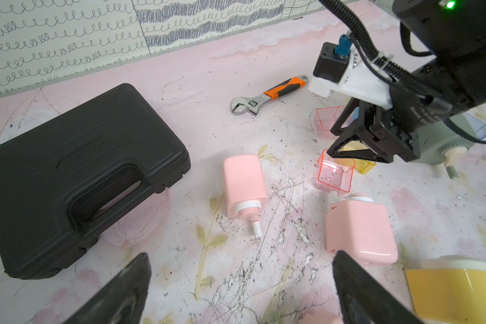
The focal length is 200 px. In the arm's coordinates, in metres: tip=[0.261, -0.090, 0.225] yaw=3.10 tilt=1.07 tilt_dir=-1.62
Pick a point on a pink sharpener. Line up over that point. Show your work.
Pink sharpener: pixel (244, 180)
Spot straight below the gripper: (237, 284)
Gap right in the picture: about 0.007 m
Gap up in the picture: about 0.104 m
Picture right, in the arm's axes = (cos(yaw), sin(yaw)) = (cos(3.10), sin(3.10)) = (-0.999, 0.042)
Picture up, in the arm's axes = (-sin(yaw), cos(yaw)) = (-0.042, -0.999)
Move = gap right * picture right + gap up * picture up = 0.007 * (-0.999, 0.042) + 0.104 * (-0.042, -0.999) = (-0.011, -0.104) m
Goal = tip + move = (0.261, -0.090) + (-0.011, -0.104) = (0.250, -0.194) m
Length of the move = sqrt((-0.011)^2 + (-0.104)^2) = 0.105 m
Lined up already (within 0.02 m)? 0.105 >= 0.02, so no
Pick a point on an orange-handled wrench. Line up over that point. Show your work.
Orange-handled wrench: pixel (269, 95)
Spot straight below the gripper: (237, 284)
Gap right in the picture: about 0.063 m
Gap up in the picture: about 0.321 m
Picture right, in the arm's axes = (cos(yaw), sin(yaw)) = (cos(3.10), sin(3.10)) = (-0.999, 0.042)
Picture up, in the arm's axes = (-sin(yaw), cos(yaw)) = (-0.042, -0.999)
Move = gap right * picture right + gap up * picture up = 0.063 * (-0.999, 0.042) + 0.321 * (-0.042, -0.999) = (-0.076, -0.318) m
Goal = tip + move = (0.261, -0.090) + (-0.076, -0.318) = (0.185, -0.408) m
Length of the move = sqrt((-0.076)^2 + (-0.318)^2) = 0.327 m
Lined up already (within 0.02 m)? 0.327 >= 0.02, so no
